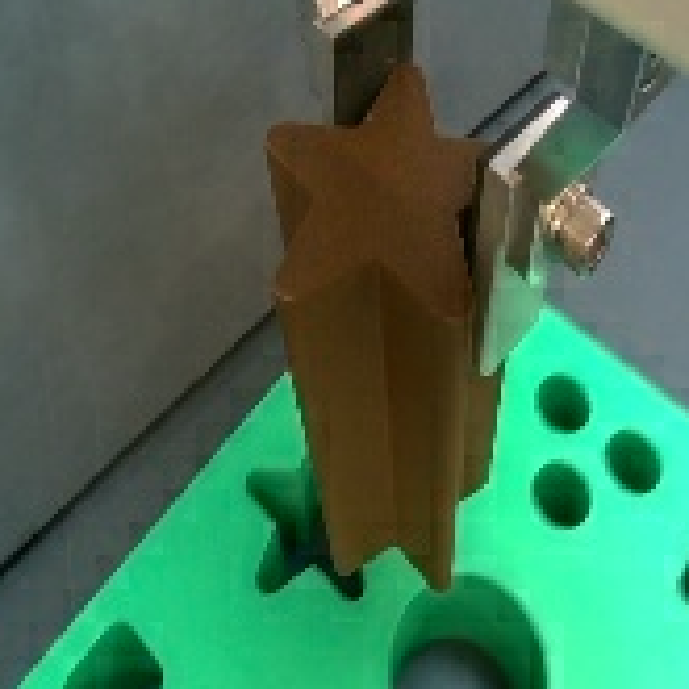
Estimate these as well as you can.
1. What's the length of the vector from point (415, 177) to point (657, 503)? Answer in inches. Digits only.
6
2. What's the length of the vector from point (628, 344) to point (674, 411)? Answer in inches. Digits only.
3
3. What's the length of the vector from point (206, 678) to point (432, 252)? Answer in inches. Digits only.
6
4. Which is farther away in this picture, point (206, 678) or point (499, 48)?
point (499, 48)
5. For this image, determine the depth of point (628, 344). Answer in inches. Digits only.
13
